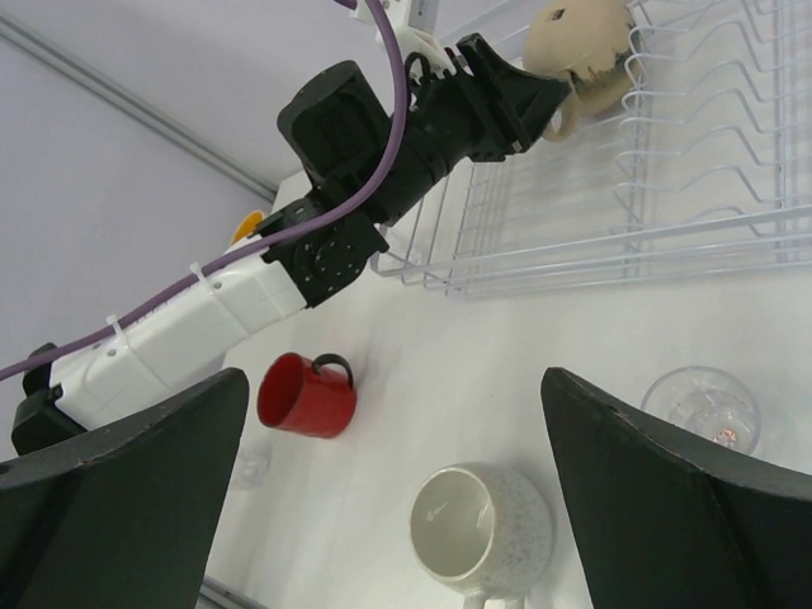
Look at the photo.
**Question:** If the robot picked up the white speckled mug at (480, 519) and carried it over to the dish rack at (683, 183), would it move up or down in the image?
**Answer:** Up.

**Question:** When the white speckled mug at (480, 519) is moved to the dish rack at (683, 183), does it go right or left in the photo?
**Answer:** Right.

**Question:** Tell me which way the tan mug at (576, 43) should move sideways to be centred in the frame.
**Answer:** Left.

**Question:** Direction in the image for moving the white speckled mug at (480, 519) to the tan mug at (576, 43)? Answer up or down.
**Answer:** Up.

